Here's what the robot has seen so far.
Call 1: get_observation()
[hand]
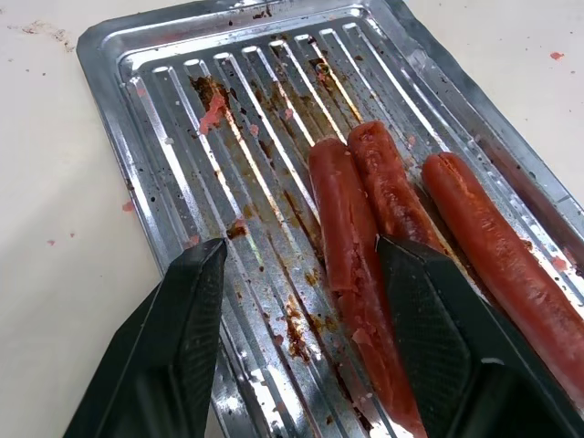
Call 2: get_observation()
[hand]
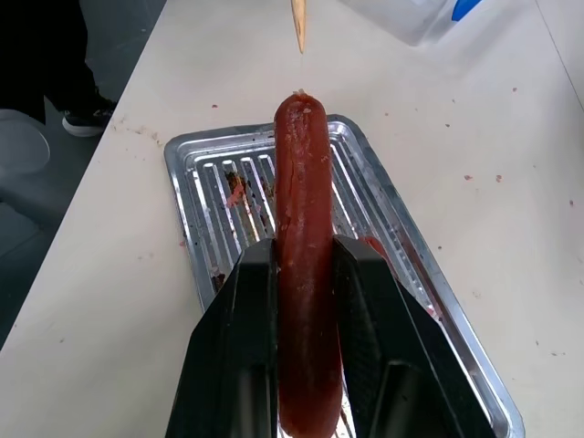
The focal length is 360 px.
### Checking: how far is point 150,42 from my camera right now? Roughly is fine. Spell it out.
Twenty-nine centimetres.

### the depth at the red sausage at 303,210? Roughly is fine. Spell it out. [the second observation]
Nine centimetres.

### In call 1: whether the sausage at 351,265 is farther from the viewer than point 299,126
No.

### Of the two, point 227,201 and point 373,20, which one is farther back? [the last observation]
Point 373,20.

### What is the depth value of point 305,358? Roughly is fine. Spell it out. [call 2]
Eight centimetres.

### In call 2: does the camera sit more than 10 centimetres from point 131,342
Yes.

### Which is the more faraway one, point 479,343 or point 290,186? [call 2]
Point 479,343.

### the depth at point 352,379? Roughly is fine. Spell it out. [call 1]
Eleven centimetres.

